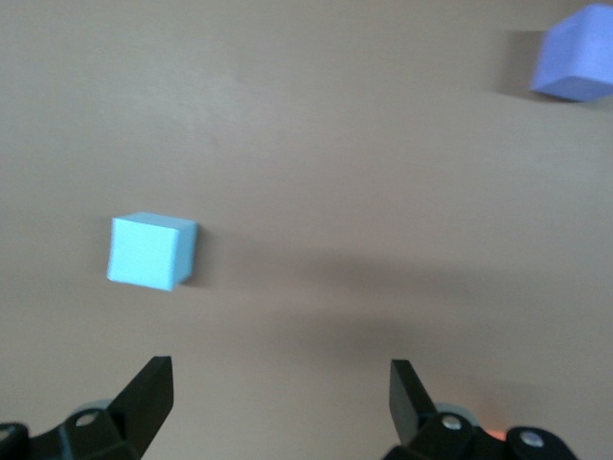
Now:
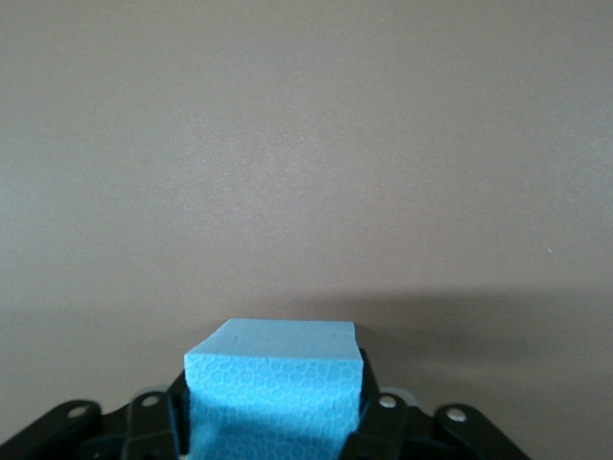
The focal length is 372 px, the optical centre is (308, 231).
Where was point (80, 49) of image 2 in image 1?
[75, 62]
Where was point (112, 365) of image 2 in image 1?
[81, 225]
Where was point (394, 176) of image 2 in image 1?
[223, 162]
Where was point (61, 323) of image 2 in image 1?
[56, 201]
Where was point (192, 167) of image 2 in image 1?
[130, 138]
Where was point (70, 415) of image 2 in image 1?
on the gripper
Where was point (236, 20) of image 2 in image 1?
[160, 68]
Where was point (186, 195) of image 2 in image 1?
[125, 151]
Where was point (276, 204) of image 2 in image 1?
[168, 164]
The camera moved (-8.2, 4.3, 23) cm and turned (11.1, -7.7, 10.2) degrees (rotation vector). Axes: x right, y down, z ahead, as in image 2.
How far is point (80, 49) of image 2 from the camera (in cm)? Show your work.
Same point in image 1: (75, 62)
Lens distortion: small
With the camera's turn undone = (75, 62) rotated by (-11.1, 7.7, -10.2) degrees = (133, 185)
Parallax in y = 185 - 49 = 136 px
Pixels from centre = 185 - 231 = -46 px
Depth = (focal length × move down - pixels from centre × move ahead) / parallax = (372 × 4.3 - (-46) × 23) / 136 = (1599.6 - (-1058)) / 136 = 2657.6 / 136 = 19.5 cm
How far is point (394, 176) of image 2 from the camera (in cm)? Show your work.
Same point in image 1: (223, 162)
Lens distortion: small
With the camera's turn undone = (223, 162) rotated by (-11.1, 7.7, -10.2) degrees = (271, 246)
Parallax in x = 271 - 394 = -123 px
Pixels from centre = 271 - 308 = -37 px
Depth = (focal length × move right - pixels from centre × move ahead) / parallax = (372 × (-8.2) - (-37) × 23) / (-123) = (-3050.4 - (-851)) / (-123) = -2199.4 / (-123) = 17.9 cm
